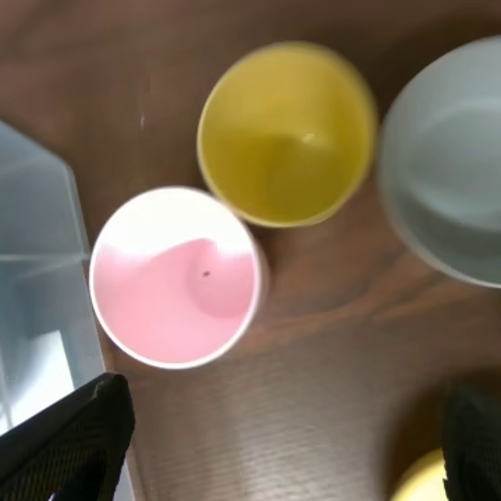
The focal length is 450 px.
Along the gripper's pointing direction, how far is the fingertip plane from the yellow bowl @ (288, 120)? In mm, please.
182 mm
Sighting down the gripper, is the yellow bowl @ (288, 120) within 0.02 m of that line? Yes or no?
No
